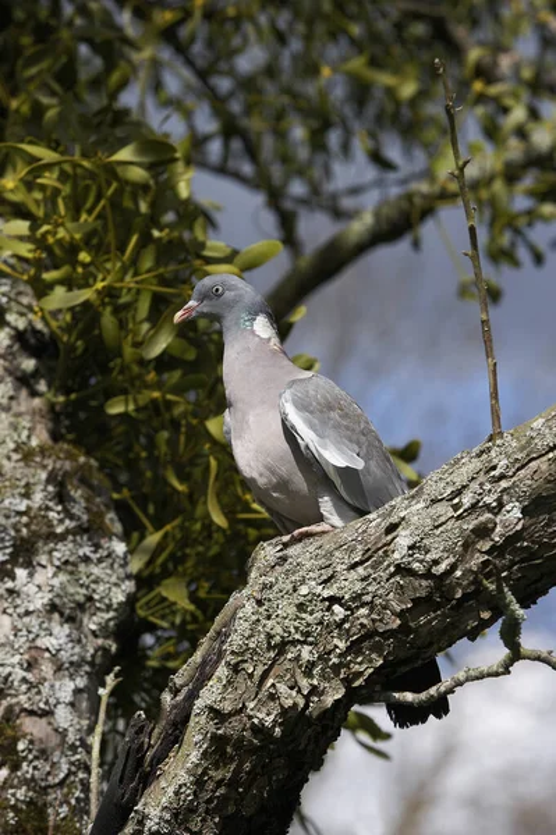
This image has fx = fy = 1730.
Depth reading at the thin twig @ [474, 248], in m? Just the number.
1.2
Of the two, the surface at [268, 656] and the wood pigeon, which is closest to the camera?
surface at [268, 656]
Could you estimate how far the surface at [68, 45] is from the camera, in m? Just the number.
1.8
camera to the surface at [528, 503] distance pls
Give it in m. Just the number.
1.1
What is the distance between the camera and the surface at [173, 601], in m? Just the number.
1.6
